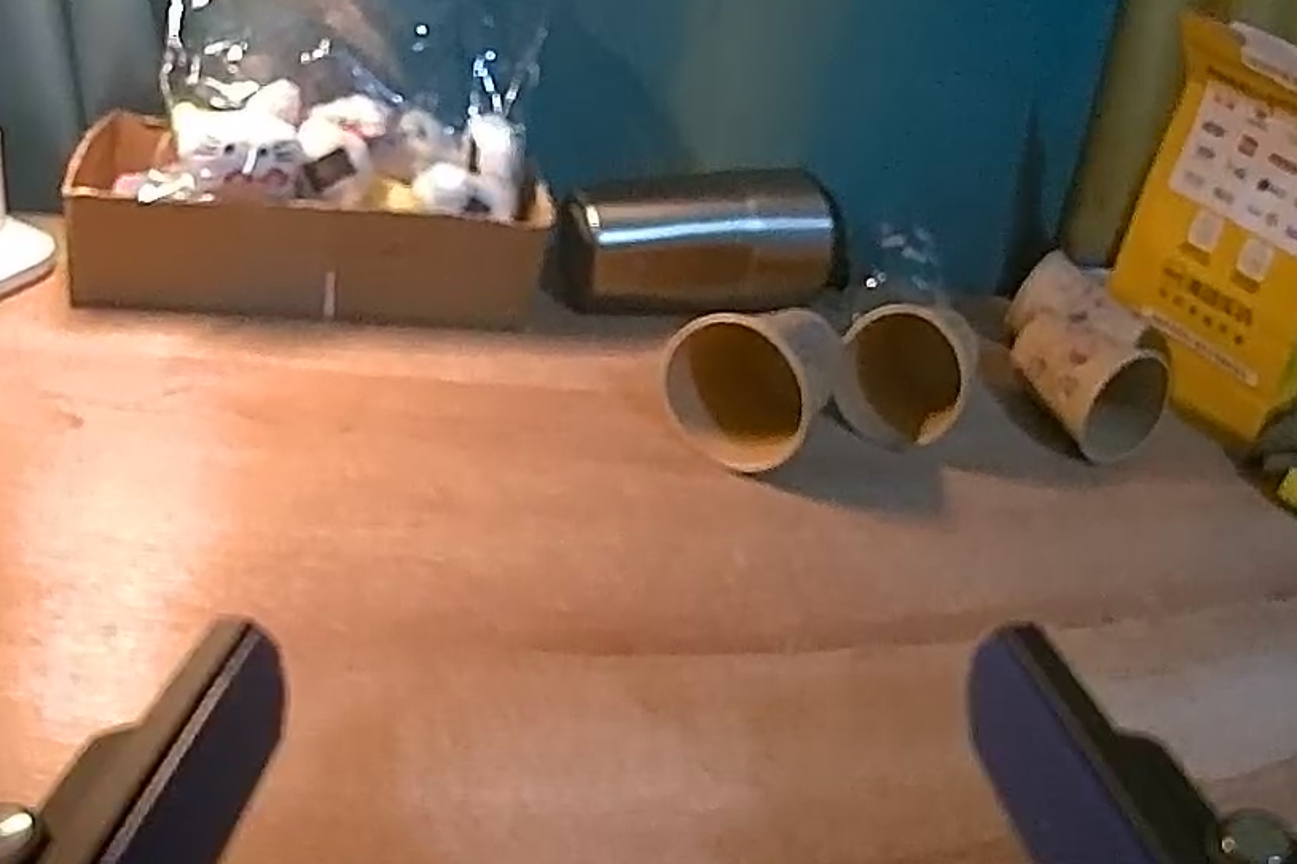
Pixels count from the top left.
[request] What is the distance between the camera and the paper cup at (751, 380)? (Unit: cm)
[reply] That's 47.8 centimeters.
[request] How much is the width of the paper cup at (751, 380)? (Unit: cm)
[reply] 8.2 centimeters
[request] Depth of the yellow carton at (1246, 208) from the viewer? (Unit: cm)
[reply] That's 52.8 centimeters.
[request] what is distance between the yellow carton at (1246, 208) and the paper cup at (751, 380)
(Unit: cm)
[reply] About 36.0 centimeters.
